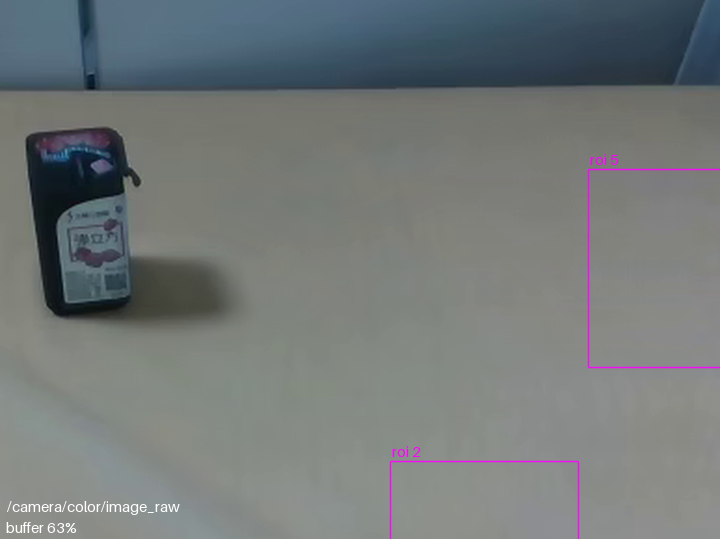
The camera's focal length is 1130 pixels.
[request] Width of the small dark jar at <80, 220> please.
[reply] 4.0 centimetres
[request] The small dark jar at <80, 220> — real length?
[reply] 8.5 centimetres
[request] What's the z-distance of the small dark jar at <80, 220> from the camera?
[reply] 50.5 centimetres
